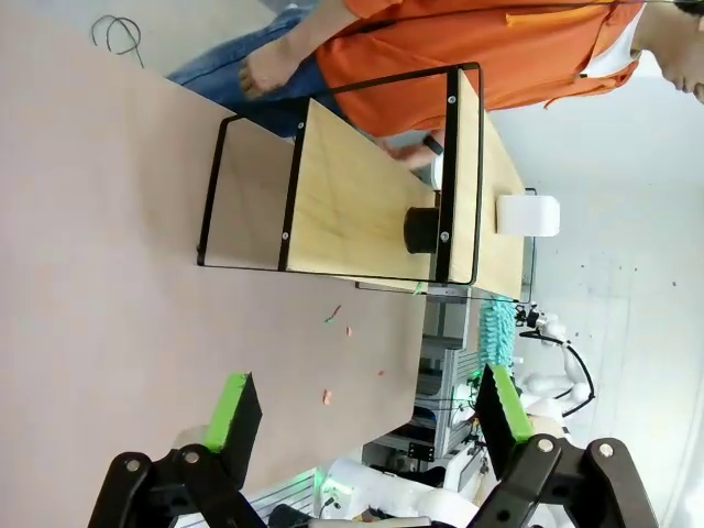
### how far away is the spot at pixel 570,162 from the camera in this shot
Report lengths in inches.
114.1 inches or so.

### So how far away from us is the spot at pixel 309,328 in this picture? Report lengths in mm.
The depth is 719 millimetres.

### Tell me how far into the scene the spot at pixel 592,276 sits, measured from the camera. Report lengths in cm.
I'd estimate 323.2 centimetres.

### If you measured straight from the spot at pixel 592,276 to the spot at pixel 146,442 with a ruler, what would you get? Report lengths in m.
Around 3.739 metres.

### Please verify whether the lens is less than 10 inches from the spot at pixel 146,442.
nope

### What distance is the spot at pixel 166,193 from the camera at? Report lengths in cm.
The camera is 45.7 centimetres from the spot at pixel 166,193.

